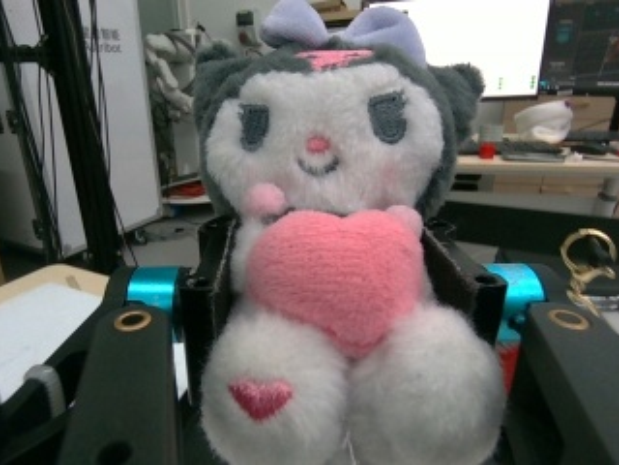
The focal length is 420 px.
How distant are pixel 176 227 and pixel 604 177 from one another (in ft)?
7.119

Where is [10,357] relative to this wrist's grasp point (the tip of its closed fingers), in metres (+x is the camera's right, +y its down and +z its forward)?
(-0.315, 0.125, 0.306)

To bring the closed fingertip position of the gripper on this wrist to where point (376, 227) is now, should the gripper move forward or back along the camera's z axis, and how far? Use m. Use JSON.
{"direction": "back", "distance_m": 0.032}

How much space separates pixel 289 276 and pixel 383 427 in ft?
0.094

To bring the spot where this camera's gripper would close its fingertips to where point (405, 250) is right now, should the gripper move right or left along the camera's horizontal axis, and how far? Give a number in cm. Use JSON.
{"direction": "right", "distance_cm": 1.7}

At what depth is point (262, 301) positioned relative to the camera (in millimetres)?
78

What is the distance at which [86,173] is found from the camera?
1.269 metres

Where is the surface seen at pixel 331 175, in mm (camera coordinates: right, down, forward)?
(5, -13, 94)

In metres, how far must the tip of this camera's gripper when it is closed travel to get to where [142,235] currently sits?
2.502

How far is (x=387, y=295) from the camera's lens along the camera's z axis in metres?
0.074

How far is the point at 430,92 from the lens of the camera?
9.7cm

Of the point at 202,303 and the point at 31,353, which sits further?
the point at 31,353

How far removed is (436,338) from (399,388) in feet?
0.035

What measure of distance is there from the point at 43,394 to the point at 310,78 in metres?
0.079

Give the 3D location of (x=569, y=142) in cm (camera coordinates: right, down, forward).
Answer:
(90.1, -31.3, 152.2)

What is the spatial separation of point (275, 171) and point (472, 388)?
0.058 m

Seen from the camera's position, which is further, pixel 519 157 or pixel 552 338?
pixel 519 157

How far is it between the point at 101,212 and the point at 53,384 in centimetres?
141.0

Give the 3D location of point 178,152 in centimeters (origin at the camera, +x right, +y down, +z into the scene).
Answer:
(-94.0, -57.8, 296.2)

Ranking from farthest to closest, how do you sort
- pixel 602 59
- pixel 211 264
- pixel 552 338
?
1. pixel 602 59
2. pixel 211 264
3. pixel 552 338

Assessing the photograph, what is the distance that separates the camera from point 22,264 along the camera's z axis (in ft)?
6.497

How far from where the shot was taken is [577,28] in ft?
4.867

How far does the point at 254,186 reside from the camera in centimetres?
9.6

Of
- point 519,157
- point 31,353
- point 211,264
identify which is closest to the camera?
point 211,264

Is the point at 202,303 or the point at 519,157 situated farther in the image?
the point at 519,157

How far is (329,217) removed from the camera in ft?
0.270

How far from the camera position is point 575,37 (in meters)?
1.493
